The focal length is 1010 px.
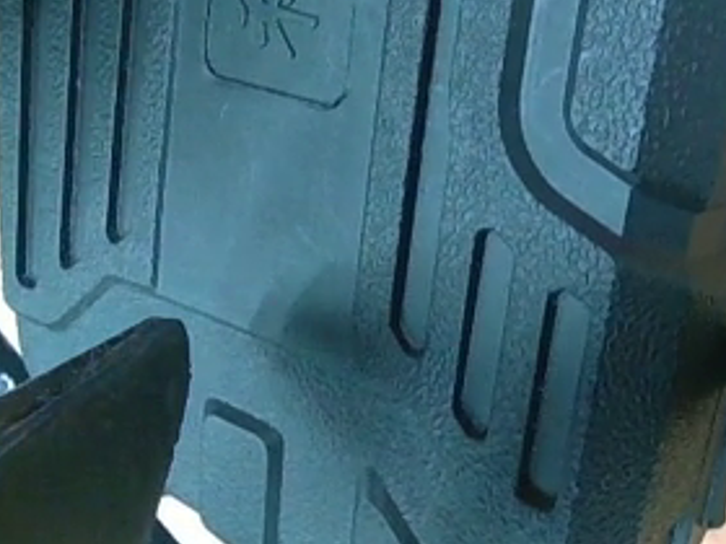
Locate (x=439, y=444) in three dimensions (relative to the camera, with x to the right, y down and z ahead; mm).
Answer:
(11, 25, 146)

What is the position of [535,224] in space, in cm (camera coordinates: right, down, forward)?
(2.2, -0.6, 12.9)

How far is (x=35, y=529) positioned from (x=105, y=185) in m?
0.084

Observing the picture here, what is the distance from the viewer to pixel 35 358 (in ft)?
0.670

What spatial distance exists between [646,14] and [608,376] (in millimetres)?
46

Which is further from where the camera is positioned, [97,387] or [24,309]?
[24,309]

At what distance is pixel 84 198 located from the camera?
18.6cm

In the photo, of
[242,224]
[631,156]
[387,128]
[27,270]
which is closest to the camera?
[631,156]

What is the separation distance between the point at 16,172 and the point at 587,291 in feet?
0.383

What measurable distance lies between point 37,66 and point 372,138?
7.5 cm

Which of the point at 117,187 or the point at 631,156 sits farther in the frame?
the point at 117,187

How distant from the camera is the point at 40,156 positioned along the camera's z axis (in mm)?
191

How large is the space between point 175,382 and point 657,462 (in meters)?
0.069

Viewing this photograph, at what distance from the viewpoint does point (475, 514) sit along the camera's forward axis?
0.475 ft

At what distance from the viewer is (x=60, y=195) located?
0.619ft

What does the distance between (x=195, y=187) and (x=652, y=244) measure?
0.258ft

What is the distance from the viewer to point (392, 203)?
143mm

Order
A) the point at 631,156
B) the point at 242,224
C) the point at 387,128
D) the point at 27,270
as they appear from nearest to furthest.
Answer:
the point at 631,156
the point at 387,128
the point at 242,224
the point at 27,270

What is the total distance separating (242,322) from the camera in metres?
0.167

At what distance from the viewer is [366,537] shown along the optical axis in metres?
0.159

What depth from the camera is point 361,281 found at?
0.490ft

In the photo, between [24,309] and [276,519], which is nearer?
[276,519]

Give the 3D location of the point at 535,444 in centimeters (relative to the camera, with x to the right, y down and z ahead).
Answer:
(2.3, 2.3, 13.6)
